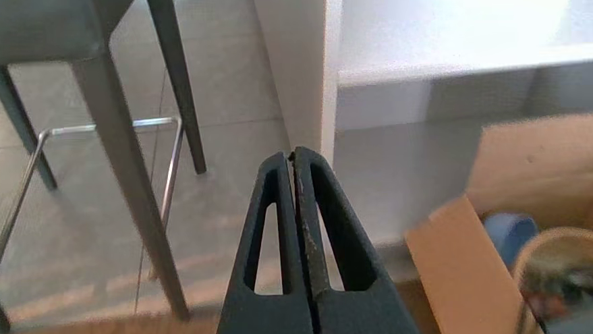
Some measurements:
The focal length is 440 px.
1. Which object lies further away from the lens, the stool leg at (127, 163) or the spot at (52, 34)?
stool leg at (127, 163)
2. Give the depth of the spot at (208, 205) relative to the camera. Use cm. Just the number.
100.8
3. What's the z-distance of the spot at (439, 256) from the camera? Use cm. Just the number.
68.3
